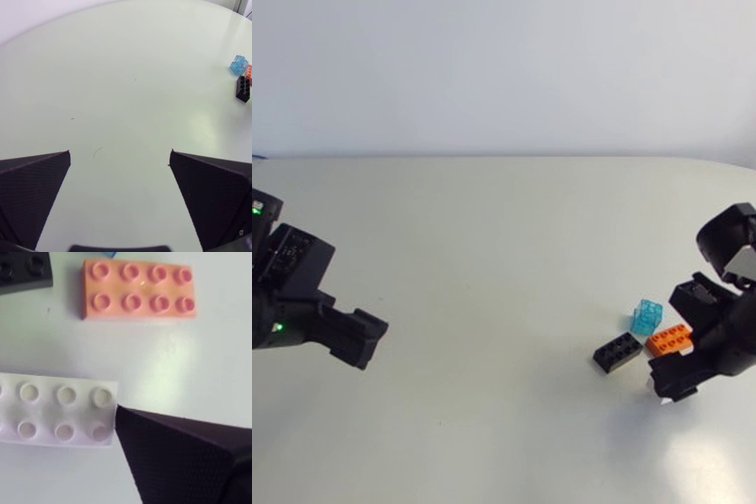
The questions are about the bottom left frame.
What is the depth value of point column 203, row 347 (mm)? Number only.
162
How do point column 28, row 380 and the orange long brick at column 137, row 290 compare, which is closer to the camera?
point column 28, row 380
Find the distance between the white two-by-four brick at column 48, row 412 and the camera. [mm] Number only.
108
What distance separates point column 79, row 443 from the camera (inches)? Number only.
4.4
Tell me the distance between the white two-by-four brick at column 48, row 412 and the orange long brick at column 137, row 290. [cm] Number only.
7.5
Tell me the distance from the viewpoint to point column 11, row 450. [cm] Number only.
13.6
